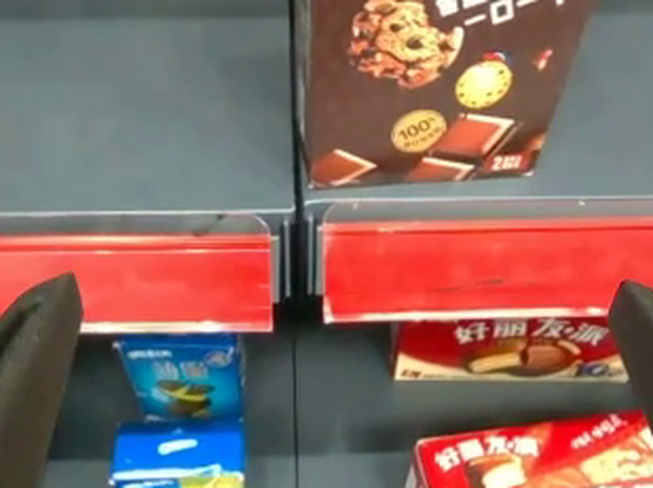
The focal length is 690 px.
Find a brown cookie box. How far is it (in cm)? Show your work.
Location: (442, 47)
Endpoints: (299, 64), (569, 64)
Span in the image = 569 − 299 = 270 px
True span ≈ 9.3 cm
Depth = focal length × true span / span in the image = 690 × 9.3 / 270 = 23.8 cm
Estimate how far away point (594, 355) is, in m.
0.659
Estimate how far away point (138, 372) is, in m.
0.602
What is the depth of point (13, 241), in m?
0.273
